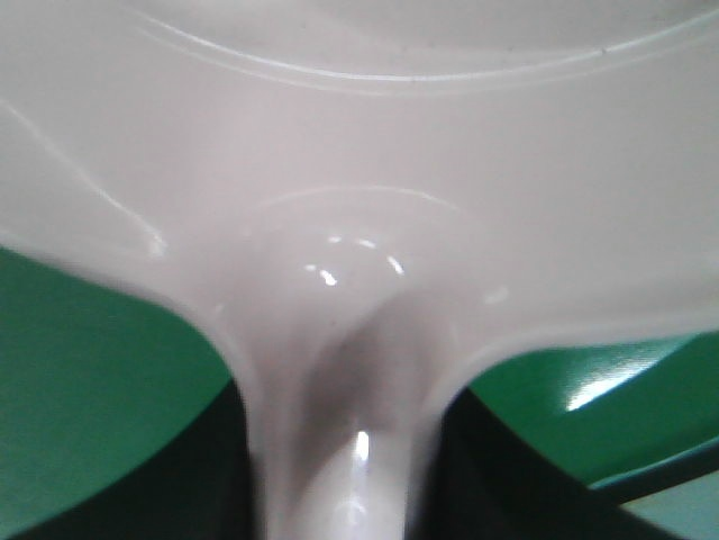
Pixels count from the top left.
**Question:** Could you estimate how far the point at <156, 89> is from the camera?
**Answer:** About 12 centimeters.

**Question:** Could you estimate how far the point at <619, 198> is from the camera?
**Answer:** About 11 centimeters.

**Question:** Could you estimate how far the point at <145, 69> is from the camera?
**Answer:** About 12 centimeters.

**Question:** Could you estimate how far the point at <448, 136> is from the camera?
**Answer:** About 12 centimeters.

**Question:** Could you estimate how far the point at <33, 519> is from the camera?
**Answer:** About 40 centimeters.

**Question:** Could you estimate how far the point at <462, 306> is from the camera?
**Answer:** About 12 centimeters.

